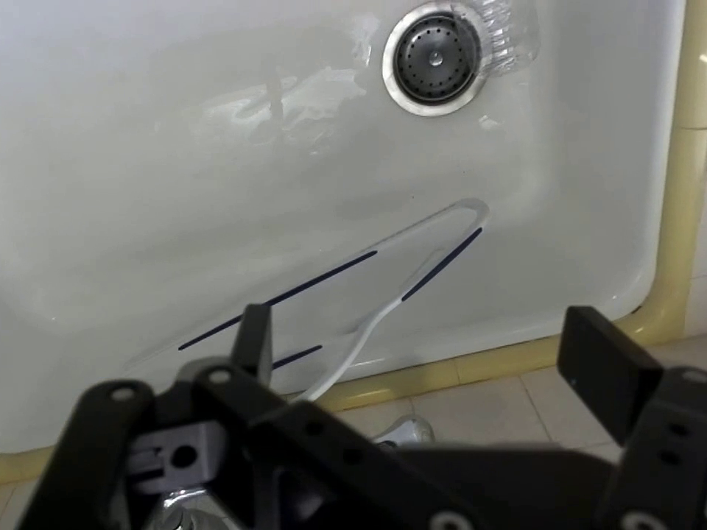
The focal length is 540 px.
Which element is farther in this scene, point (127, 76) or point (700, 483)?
point (127, 76)

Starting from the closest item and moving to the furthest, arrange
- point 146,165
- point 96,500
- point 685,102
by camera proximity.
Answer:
1. point 96,500
2. point 685,102
3. point 146,165

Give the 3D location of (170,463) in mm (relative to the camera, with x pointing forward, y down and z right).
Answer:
(111, 42, -38)

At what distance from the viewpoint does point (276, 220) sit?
629 millimetres

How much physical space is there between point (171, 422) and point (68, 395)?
22.68 inches

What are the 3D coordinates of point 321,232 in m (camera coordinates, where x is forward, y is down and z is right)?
(0.643, -0.039, -0.039)

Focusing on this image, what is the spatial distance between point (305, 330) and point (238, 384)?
1.599 ft

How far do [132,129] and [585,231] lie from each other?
47.7cm

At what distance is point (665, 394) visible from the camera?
11.3 cm

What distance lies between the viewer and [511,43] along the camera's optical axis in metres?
0.546

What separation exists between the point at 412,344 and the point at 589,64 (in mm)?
303

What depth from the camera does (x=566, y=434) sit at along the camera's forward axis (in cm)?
48.6

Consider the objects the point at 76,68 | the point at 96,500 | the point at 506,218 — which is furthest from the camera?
the point at 506,218

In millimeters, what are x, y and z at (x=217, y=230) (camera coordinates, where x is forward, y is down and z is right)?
(628, -41, -161)

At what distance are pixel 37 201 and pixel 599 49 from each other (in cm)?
58.3

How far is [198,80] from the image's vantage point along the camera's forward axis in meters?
0.533

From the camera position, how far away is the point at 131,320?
0.668m

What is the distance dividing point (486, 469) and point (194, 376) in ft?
0.199

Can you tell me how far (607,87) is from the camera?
0.486 meters

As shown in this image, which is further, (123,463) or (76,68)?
(76,68)

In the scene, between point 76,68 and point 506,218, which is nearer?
point 76,68

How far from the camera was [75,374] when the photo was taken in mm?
617

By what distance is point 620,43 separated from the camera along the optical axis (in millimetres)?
452
